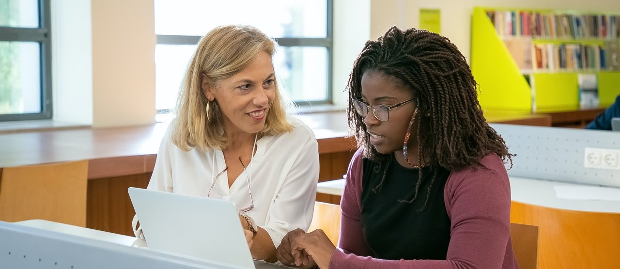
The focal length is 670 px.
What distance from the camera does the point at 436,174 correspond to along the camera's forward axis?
1.35 metres

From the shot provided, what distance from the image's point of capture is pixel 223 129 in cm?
186

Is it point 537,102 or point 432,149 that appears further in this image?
point 537,102

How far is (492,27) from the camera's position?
5.30 meters

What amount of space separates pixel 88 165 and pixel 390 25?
2974mm

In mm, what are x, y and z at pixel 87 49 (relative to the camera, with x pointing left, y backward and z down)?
(1135, -3438, -433)

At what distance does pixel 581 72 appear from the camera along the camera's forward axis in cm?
588

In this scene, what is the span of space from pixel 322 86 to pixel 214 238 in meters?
4.06

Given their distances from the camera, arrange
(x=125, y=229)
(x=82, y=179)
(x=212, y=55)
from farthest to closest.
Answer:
(x=125, y=229), (x=82, y=179), (x=212, y=55)

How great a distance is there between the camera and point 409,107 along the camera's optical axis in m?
1.32

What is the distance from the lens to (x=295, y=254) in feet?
4.49

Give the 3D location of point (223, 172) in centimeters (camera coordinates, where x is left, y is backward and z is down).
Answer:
(23, -178, 10)

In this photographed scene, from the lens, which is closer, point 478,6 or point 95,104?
point 95,104

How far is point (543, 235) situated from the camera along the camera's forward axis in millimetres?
2000

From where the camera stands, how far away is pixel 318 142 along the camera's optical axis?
3264 millimetres

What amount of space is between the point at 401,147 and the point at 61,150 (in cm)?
182

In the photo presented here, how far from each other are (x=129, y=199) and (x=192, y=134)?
1.19 metres

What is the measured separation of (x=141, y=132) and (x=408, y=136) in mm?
2275

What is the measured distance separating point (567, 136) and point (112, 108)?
225cm

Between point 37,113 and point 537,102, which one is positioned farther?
point 537,102

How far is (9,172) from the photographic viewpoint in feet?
7.06

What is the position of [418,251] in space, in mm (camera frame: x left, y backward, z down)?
(-219, -1353, 235)

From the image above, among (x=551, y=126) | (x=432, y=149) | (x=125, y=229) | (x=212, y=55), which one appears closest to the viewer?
(x=432, y=149)
